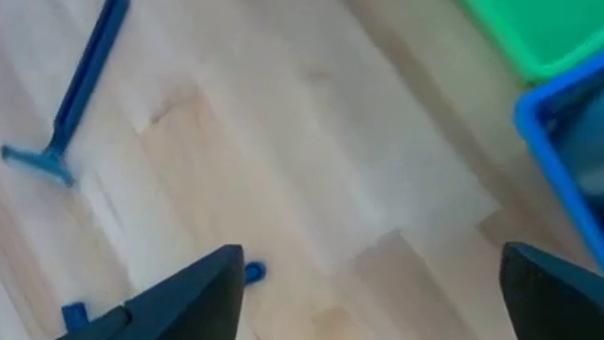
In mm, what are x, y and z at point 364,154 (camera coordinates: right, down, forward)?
(31, -7, 230)

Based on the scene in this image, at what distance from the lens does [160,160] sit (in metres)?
0.263

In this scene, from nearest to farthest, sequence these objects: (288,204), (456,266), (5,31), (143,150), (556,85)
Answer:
1. (556,85)
2. (456,266)
3. (288,204)
4. (143,150)
5. (5,31)

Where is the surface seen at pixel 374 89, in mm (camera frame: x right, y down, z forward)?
(36, -39, 233)

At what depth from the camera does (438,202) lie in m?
0.217

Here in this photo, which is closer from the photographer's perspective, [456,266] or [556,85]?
[556,85]

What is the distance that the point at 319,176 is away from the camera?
235 mm

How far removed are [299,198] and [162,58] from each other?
0.366 feet

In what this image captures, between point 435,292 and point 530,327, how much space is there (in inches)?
4.99

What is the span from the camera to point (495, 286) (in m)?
0.205

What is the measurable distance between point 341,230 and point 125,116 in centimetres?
13.7

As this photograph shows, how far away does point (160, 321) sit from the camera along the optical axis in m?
0.069

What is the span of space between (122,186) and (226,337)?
195 mm

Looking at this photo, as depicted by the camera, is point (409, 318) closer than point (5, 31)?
Yes

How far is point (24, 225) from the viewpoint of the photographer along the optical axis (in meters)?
0.283

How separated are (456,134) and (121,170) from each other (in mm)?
179

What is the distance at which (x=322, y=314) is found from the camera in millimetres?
226

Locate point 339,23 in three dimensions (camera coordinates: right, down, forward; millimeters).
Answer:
(20, -74, 243)

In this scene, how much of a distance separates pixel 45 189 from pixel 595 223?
27.7 centimetres

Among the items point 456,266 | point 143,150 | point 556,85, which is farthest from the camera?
point 143,150

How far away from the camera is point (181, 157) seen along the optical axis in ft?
0.851

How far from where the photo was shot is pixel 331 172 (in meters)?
0.234

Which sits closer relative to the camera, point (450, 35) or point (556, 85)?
point (556, 85)
